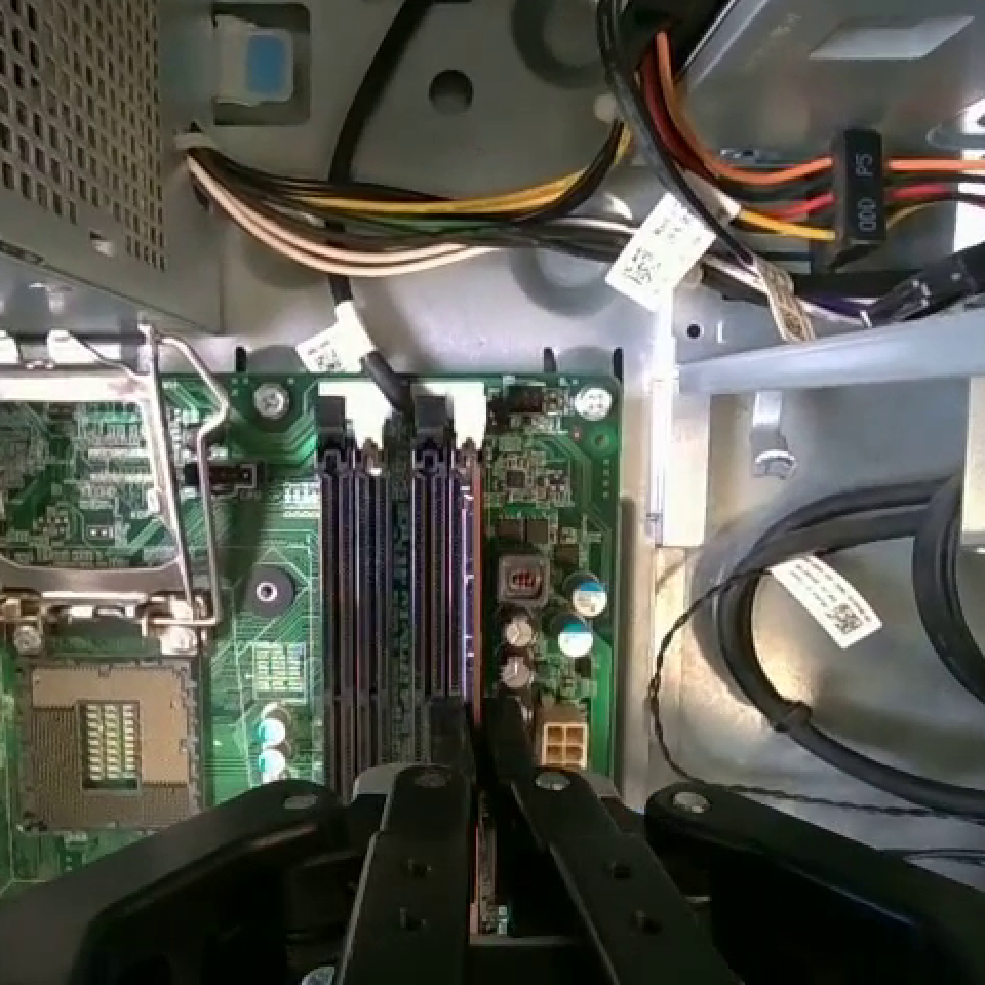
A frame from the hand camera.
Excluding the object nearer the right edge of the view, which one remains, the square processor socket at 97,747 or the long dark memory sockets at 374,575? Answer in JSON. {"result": "the square processor socket"}
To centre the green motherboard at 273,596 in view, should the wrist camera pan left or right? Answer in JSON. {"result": "left"}
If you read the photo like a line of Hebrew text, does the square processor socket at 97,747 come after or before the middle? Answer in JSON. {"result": "after"}
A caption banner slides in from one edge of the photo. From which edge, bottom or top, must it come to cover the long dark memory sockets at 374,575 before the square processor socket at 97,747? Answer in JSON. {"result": "top"}
